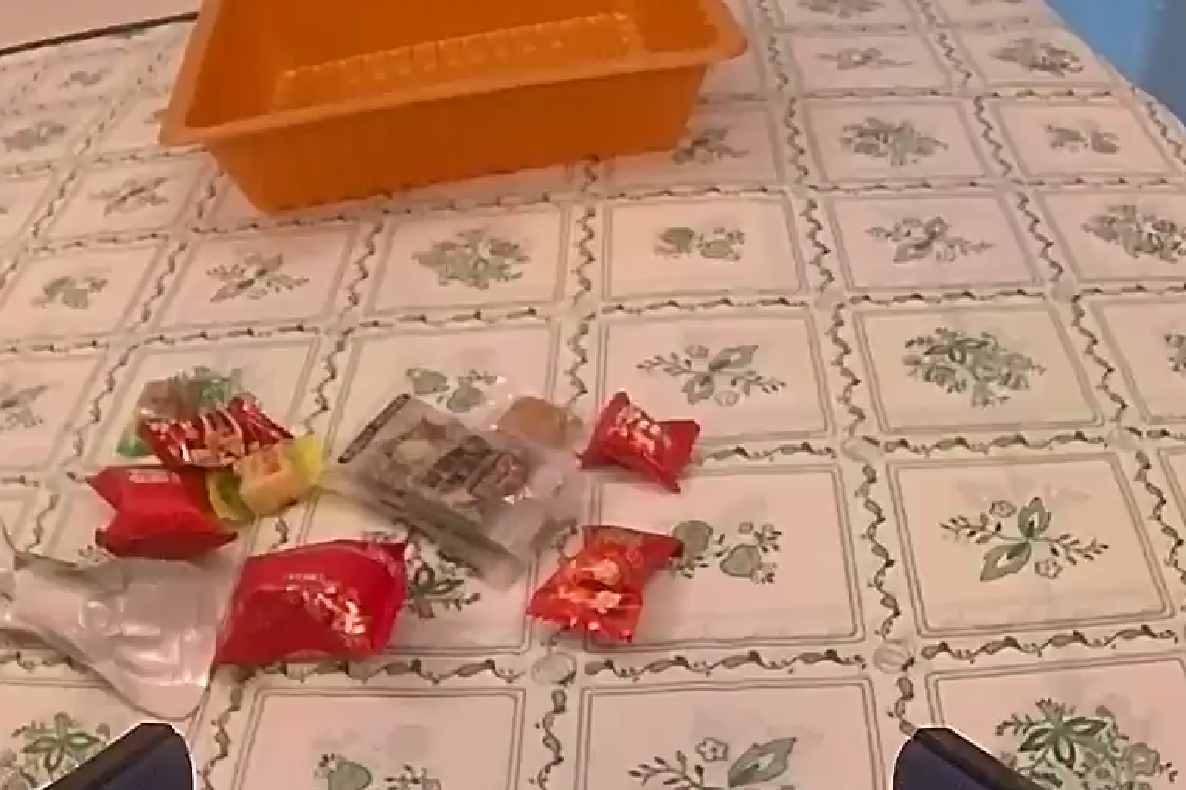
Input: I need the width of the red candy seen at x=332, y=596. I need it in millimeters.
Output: 35 mm
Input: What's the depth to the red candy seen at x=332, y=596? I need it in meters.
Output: 0.341 m
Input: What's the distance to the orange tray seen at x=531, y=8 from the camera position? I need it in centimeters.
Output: 66.2 cm
